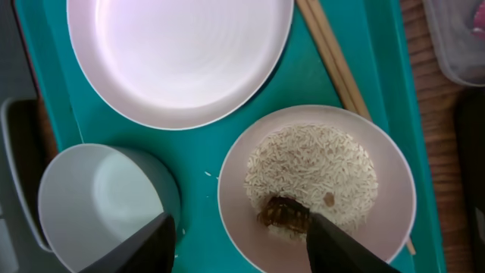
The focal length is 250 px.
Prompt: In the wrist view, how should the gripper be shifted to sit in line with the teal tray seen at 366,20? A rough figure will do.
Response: 89 mm to the right, then 74 mm up

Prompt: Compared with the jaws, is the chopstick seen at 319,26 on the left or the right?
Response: right

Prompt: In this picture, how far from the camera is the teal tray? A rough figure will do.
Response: 174 mm

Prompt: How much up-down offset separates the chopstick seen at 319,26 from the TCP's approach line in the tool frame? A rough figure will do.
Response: 69 mm up

